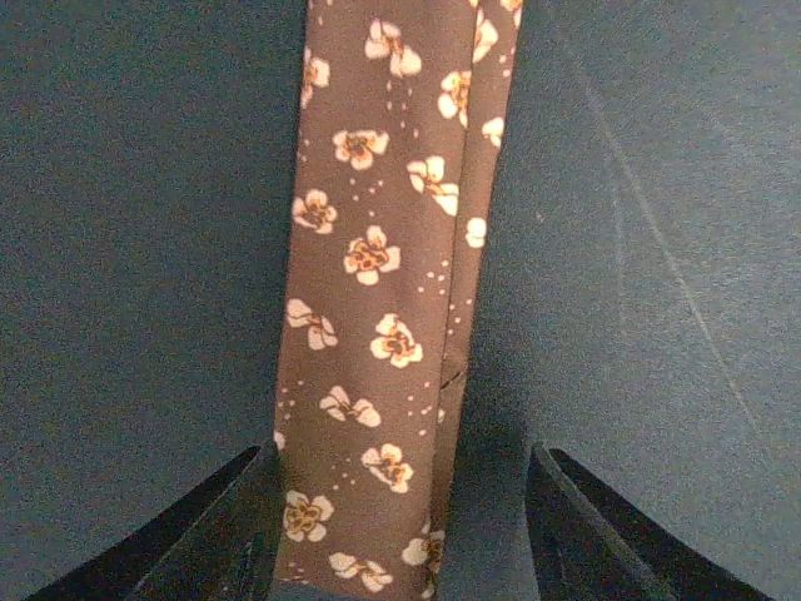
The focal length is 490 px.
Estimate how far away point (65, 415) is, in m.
0.119
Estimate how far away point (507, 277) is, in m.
0.099
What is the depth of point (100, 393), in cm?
11.7
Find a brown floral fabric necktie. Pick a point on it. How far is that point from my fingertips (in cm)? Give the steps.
Where the fingertips would meet: pixel (404, 474), depth ~ 9.6 cm
Brown floral fabric necktie: pixel (404, 93), depth ~ 8.8 cm
Forward = object depth - fingertip depth = 8.8 - 9.6 = -0.8 cm
Right of the fingertips ~ 0.0 cm
Down from the fingertips ~ -7.1 cm
Distance = sqrt(forward**2 + right**2 + down**2) = sqrt((-0.8)**2 + 0.0**2 + (-7.1)**2) = 7.1 cm
